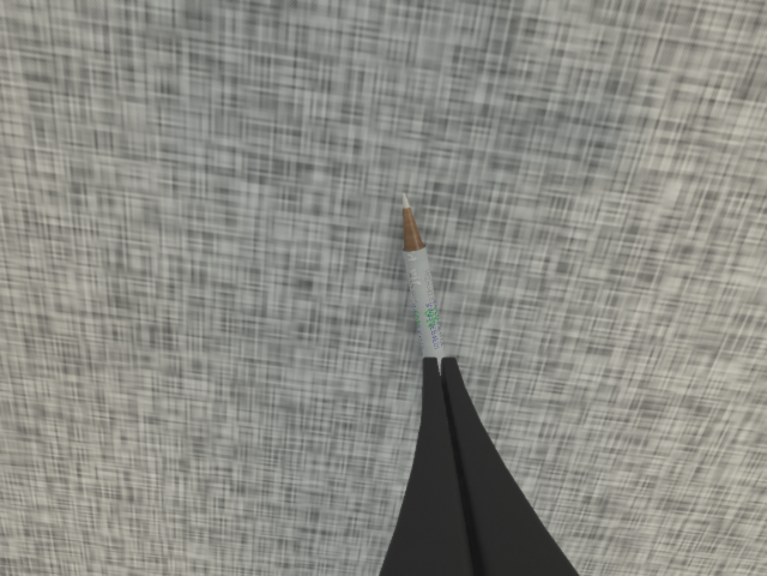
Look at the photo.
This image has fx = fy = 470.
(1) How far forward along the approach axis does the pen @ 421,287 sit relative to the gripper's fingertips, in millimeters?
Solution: 40 millimeters
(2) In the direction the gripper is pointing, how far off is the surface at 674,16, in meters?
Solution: 0.048 meters
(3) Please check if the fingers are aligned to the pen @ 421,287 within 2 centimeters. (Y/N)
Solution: Y
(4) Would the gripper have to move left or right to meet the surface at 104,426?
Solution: Left
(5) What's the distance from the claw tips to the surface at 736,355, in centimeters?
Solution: 11.8 centimeters
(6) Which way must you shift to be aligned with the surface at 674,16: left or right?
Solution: Right
